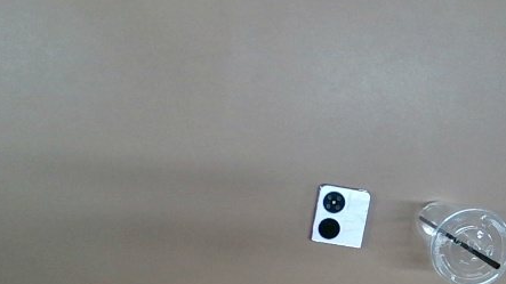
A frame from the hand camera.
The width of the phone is 73 millimetres.
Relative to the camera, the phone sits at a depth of 642 millimetres.
